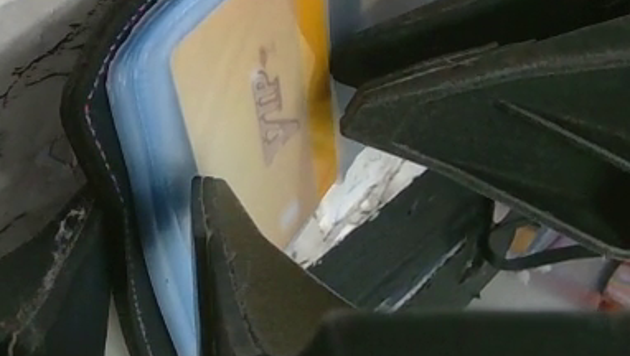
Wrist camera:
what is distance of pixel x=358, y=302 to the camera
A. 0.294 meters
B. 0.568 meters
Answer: A
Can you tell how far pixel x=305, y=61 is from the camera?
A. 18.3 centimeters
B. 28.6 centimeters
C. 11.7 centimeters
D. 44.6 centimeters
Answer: A
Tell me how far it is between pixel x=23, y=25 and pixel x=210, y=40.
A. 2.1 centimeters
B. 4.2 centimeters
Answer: B
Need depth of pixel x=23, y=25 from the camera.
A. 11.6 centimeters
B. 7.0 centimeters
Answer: A
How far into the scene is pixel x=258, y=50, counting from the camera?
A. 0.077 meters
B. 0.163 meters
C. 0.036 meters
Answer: B
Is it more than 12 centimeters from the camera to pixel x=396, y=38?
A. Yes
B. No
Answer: A
